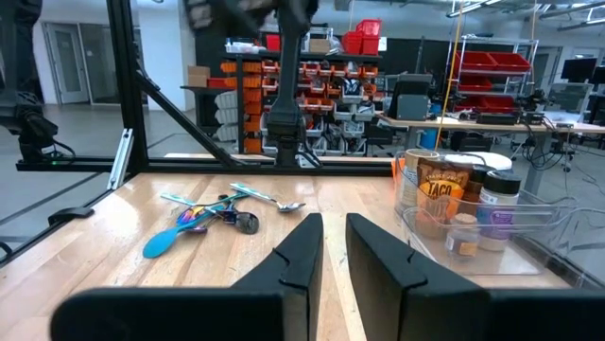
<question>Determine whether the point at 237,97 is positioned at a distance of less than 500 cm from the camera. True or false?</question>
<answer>True.</answer>
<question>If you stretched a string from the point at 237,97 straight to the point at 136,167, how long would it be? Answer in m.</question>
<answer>Around 1.910 m.</answer>
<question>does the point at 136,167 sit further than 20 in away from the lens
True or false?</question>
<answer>True.</answer>
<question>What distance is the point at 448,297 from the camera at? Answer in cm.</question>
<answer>Around 4.5 cm.</answer>
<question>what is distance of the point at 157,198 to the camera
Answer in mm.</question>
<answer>Around 592 mm.</answer>
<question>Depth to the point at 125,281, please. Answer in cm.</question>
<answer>Around 35.9 cm.</answer>
